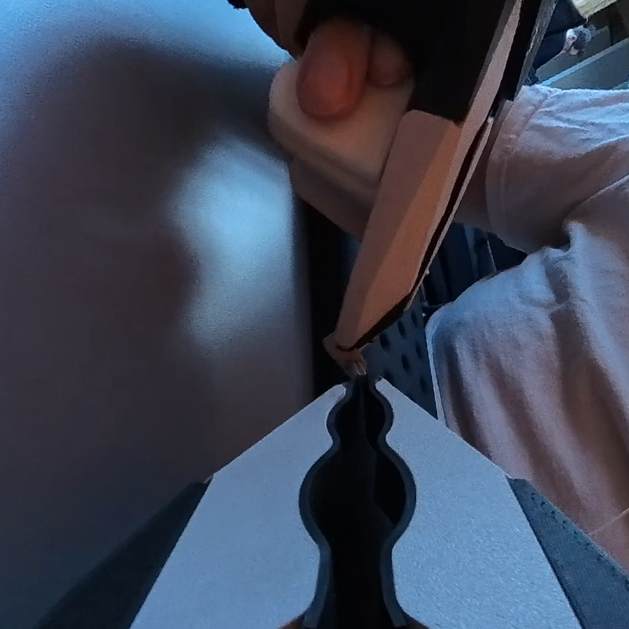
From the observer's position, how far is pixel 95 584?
72mm

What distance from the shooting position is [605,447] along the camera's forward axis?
24.1 centimetres

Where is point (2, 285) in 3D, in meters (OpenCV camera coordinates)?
(-0.061, -0.004, 0.114)

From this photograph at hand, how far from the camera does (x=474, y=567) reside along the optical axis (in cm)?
6.9

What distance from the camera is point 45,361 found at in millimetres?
114

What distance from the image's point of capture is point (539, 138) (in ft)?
1.239

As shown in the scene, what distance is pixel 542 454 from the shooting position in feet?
0.826

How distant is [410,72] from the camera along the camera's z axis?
15.7 centimetres

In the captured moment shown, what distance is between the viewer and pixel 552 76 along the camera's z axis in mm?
4912

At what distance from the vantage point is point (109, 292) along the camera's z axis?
0.450 feet

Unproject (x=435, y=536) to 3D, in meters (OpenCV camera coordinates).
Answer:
(0.020, 0.036, 0.076)

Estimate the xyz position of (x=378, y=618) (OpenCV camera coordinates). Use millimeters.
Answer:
(21, 100, 150)
